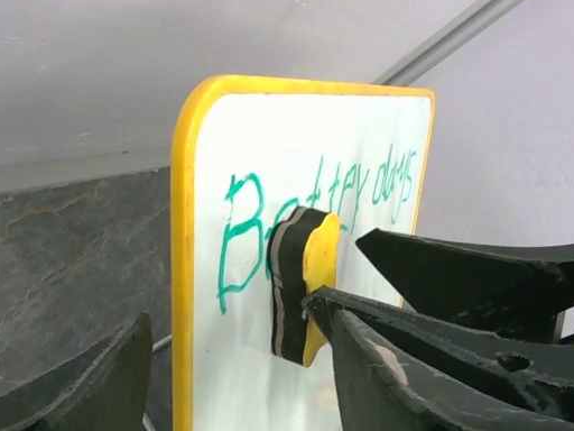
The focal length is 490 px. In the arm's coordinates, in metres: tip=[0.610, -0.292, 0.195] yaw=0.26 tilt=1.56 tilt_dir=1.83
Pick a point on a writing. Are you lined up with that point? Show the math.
Writing: at (352, 186)
Where the gripper would land if it went straight down: (183, 358)
Error right in the image: about 0.091 m
Error up in the image: about 0.132 m
Image right, in the arm's axes = (cos(yaw), sin(yaw)) = (cos(0.26), sin(0.26)) = (0.966, 0.257)
Image up, in the arm's axes = (-sin(yaw), cos(yaw)) = (-0.257, 0.966)
Move = error right * image right + error up * image up = 0.091 * (0.966, 0.257) + 0.132 * (-0.257, 0.966) = (0.054, 0.151) m
Goal = tip + move = (0.610, -0.292) + (0.054, 0.151) = (0.664, -0.141) m
Distance to move = sqrt(0.054^2 + 0.151^2) = 0.160 m
Lined up (within 0.02 m)? 0.160 >= 0.02, so no
